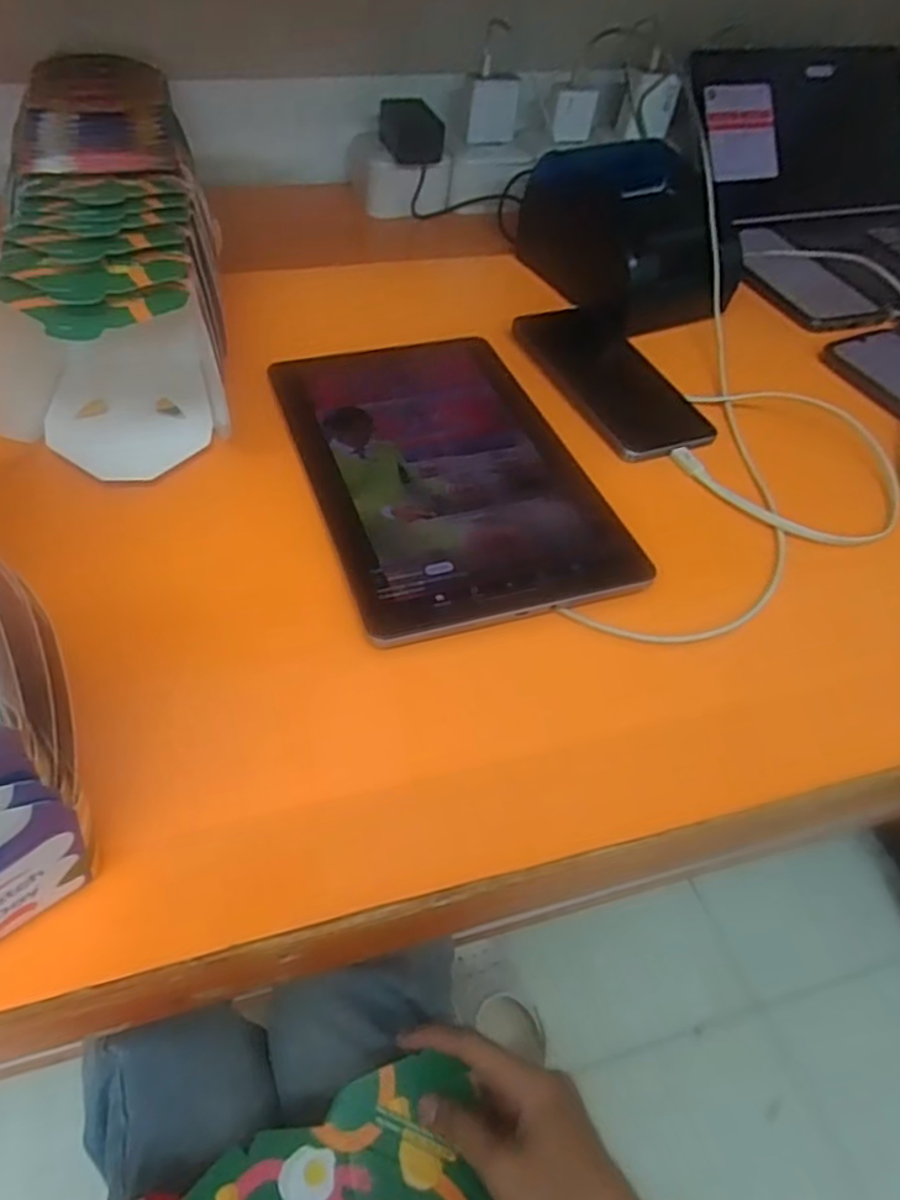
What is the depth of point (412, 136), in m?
0.65
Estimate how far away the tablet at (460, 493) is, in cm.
46.8
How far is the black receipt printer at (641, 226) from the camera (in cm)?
60.5
